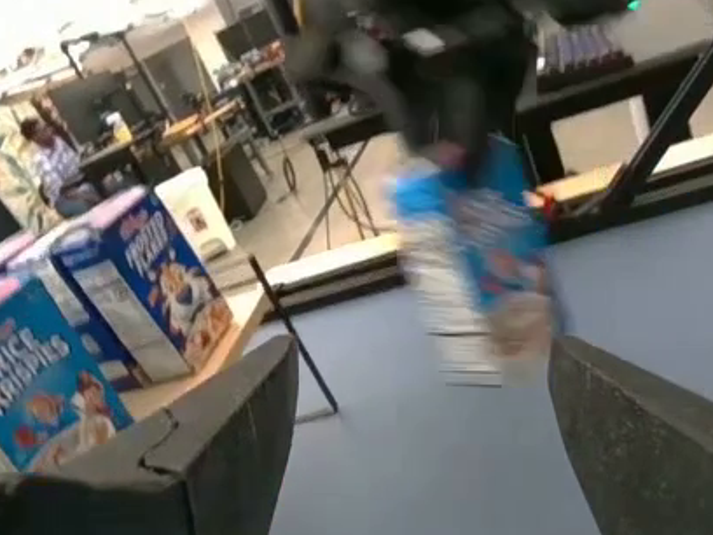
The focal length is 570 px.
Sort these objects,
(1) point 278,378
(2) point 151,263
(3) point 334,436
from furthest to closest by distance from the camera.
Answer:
(3) point 334,436, (2) point 151,263, (1) point 278,378

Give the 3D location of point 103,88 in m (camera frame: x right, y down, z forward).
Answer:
(-1.887, -1.342, 4.255)

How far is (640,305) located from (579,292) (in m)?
0.064

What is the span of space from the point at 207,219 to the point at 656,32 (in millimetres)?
3462

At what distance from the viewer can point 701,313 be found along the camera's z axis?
0.450 metres

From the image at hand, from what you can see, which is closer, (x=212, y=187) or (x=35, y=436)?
(x=35, y=436)

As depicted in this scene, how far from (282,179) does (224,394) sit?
492.4cm

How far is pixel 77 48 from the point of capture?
4.557 meters

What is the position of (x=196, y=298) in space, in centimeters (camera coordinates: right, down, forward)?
(-11.8, 2.2, 42.3)

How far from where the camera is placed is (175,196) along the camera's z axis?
3.955 meters

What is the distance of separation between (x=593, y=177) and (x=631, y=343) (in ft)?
1.157

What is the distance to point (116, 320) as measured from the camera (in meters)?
0.386

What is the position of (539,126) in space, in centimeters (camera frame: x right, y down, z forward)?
(32.4, -25.0, 99.0)

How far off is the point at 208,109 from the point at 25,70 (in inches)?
56.22

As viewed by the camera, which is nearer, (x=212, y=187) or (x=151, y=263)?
(x=151, y=263)

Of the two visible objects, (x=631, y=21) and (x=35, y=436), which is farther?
(x=631, y=21)

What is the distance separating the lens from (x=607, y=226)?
62.7cm

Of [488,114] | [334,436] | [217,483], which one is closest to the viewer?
[217,483]

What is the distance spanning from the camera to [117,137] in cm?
430.1

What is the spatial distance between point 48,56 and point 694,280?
17.054 ft

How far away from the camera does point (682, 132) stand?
55.3 centimetres

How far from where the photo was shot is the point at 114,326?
1.277 feet

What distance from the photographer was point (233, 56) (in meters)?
4.895
